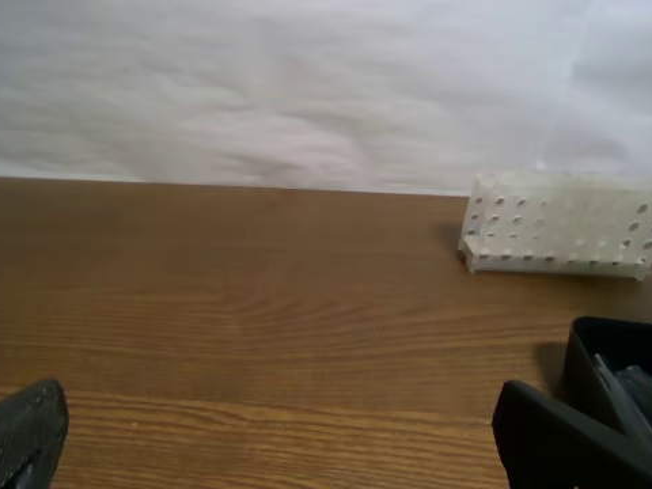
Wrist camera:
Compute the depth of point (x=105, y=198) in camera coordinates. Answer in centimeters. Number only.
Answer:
57.2
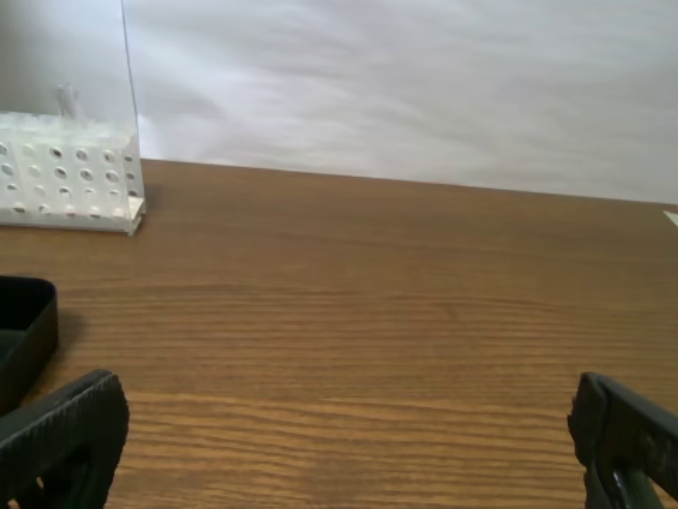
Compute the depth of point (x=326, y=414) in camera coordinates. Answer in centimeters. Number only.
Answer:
29.9
